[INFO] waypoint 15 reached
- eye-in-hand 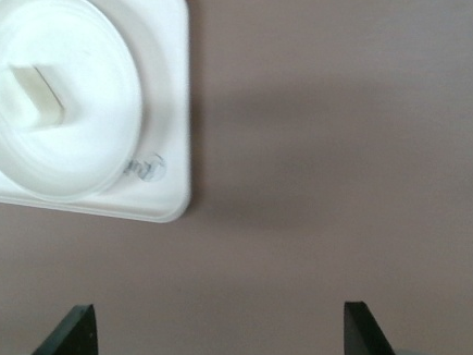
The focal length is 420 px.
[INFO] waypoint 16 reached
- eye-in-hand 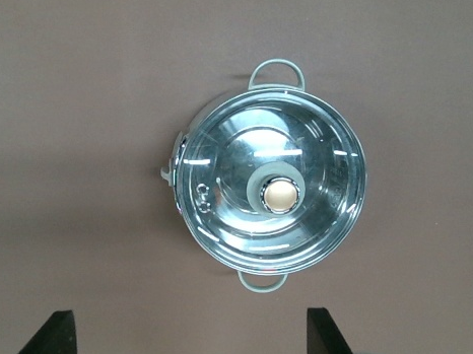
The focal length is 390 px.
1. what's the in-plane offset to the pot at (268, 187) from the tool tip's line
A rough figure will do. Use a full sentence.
The in-plane displacement between the gripper axis and the pot at (268, 187) amounts to 7 centimeters right and 1 centimeter up.
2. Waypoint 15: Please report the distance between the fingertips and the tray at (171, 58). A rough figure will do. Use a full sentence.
From the end effector fingertips to the tray at (171, 58) it is 26 centimeters.
